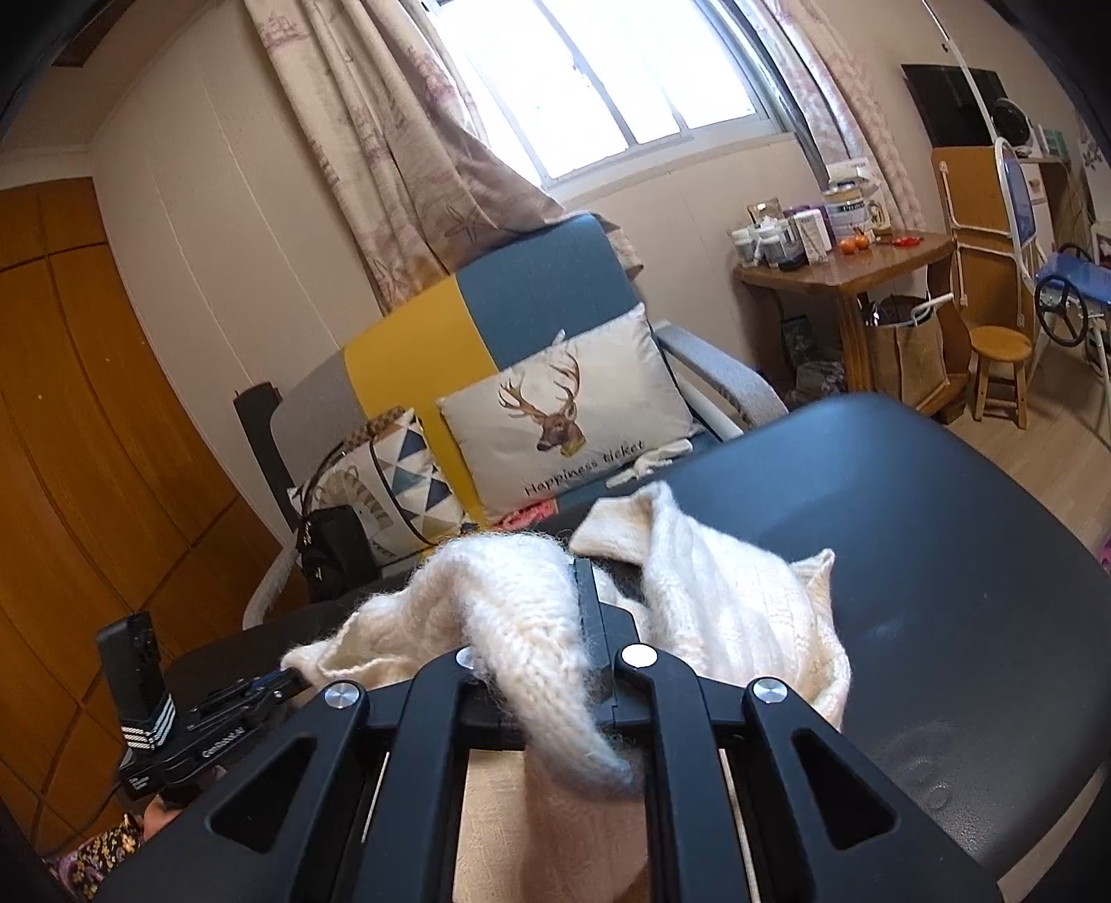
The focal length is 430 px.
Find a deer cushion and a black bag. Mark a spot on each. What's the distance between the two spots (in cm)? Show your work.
Deer cushion: at (580, 409), depth ≈ 87.2 cm
Black bag: at (337, 562), depth ≈ 90.3 cm
Difference in the image plane ≈ 66.1 cm
Depth difference = 90.3 - 87.2 = 3.1 cm
Distance = √(difference in the image plane² + depth difference²) = √(66.1² + 3.1²) = 66.2 cm
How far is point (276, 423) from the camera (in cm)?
114.7
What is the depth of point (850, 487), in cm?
33.6
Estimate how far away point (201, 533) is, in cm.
120.5
